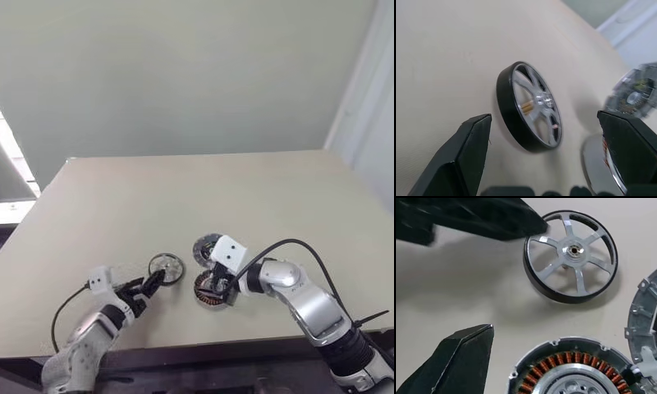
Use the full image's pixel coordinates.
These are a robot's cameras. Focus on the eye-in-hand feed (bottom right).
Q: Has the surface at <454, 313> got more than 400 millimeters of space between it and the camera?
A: no
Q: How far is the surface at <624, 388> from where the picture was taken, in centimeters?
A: 16.6 centimeters
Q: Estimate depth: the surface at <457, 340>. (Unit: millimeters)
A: 78 millimeters
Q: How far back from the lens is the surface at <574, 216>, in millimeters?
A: 249 millimeters
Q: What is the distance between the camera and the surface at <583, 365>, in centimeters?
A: 17.4 centimeters
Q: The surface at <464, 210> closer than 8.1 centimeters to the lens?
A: no
